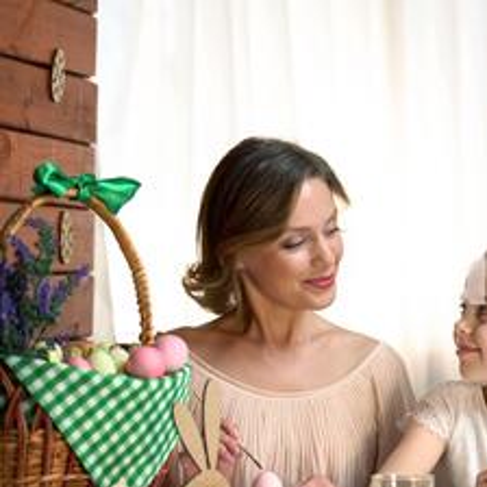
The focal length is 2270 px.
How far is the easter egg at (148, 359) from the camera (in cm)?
236.3
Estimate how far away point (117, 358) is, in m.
2.407
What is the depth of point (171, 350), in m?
2.399
